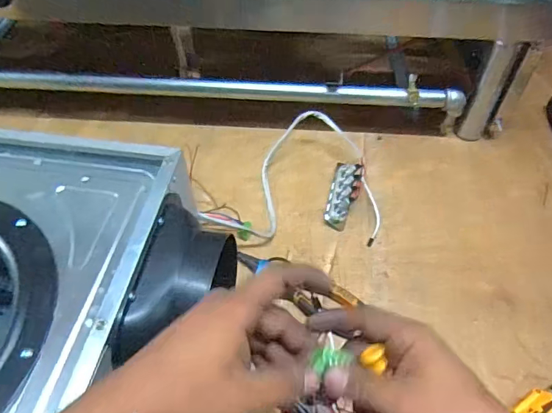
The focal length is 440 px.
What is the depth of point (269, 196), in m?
0.668
